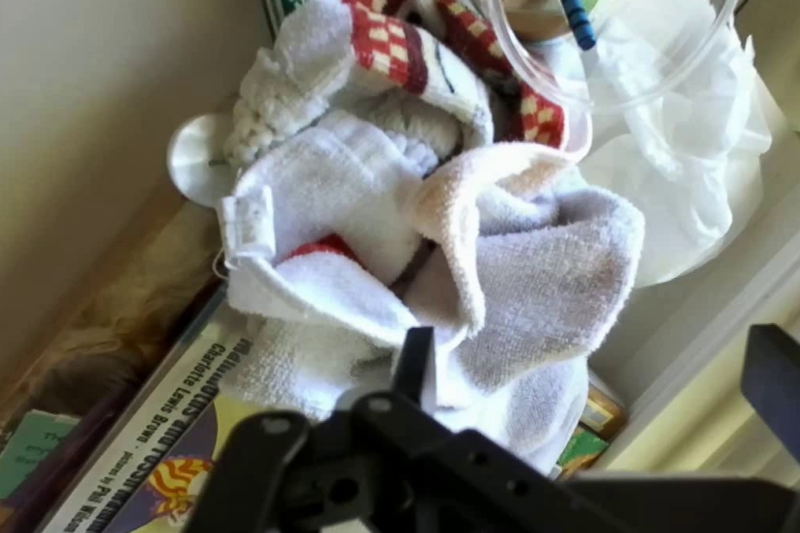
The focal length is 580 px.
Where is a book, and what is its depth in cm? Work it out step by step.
Location: (213, 346)
Endpoints: (122, 416), (166, 451)
Apparent span = √((166 − 122)² + (451 − 416)²) = 56 px
True span ≈ 2.5 cm
Distance = focal length × true span / apparent span = 580 × 2.5 / 56 = 25.9 cm
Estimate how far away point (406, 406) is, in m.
0.116
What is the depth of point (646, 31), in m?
0.302
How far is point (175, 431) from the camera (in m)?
0.258
